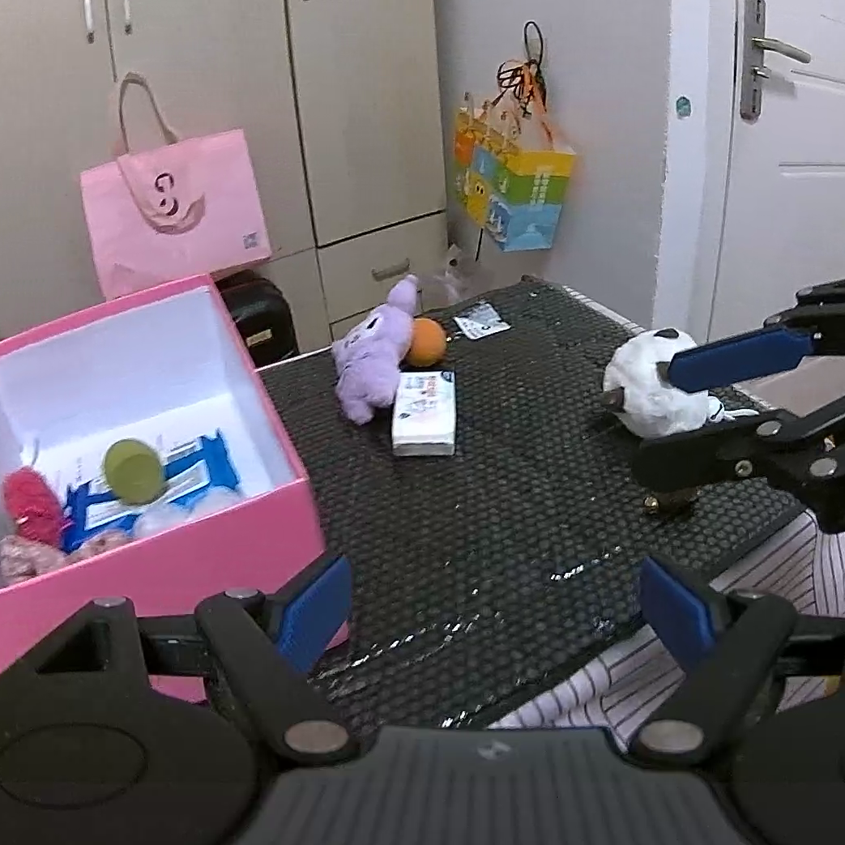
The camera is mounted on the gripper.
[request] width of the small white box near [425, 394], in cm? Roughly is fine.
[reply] Around 4 cm.
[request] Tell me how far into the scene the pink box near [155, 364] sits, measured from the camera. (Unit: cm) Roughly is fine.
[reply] Around 43 cm.
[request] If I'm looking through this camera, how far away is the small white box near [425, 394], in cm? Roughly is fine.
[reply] Around 44 cm.
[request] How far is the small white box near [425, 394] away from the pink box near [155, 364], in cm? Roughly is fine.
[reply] Around 22 cm.
